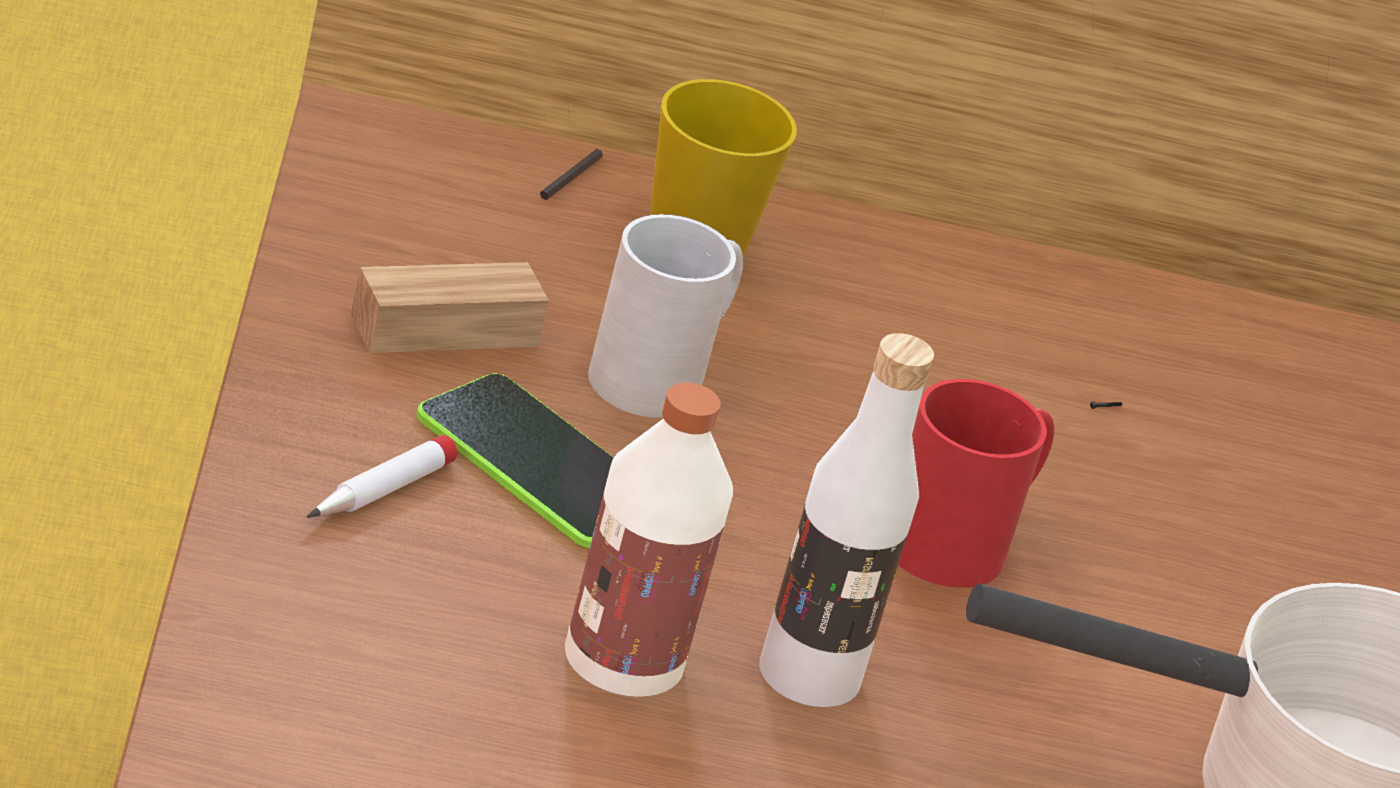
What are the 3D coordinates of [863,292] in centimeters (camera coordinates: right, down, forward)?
(10.6, -6.6, 289.0)

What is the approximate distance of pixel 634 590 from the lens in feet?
8.059

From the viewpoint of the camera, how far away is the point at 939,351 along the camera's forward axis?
285.3 centimetres

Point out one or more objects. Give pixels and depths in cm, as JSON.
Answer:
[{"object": "marker", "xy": [389, 476], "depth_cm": 259.0}, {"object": "bottle", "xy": [850, 538], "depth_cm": 245.9}]

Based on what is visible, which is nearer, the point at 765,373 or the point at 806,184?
the point at 765,373

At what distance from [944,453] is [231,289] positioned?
63.16 inches

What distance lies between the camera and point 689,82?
112.04 inches

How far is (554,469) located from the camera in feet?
8.673

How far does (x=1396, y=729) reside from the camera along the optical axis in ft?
8.586

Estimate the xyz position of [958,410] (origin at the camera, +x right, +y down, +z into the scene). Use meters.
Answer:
(0.155, 0.010, 2.664)

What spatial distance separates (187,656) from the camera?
8.011 feet

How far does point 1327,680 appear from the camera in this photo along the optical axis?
102.77 inches

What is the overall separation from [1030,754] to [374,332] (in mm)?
488

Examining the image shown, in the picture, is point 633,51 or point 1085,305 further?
point 633,51

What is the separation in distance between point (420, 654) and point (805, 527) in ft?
0.746

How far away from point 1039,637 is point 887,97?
857mm

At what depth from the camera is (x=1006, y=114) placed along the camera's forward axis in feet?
10.610
